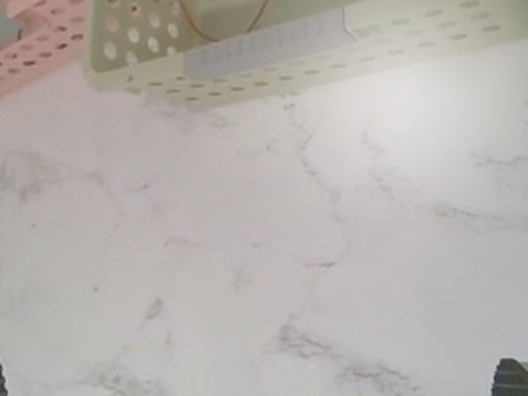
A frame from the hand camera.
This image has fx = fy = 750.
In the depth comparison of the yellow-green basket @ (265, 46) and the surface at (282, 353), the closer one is the yellow-green basket @ (265, 46).
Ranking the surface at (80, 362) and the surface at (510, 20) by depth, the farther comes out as the surface at (80, 362).
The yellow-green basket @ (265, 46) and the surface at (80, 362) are 23.2 centimeters apart.
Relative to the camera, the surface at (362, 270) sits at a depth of 35.6 centimeters.
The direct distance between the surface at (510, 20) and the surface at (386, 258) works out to 11.9 centimeters.
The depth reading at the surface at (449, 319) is 33.0 centimeters.
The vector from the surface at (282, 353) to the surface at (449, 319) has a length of 8.4 centimeters.
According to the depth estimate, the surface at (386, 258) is 35.0 centimeters from the camera.
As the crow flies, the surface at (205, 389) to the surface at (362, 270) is 10.4 centimeters.
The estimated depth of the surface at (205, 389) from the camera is 39.0 centimeters.
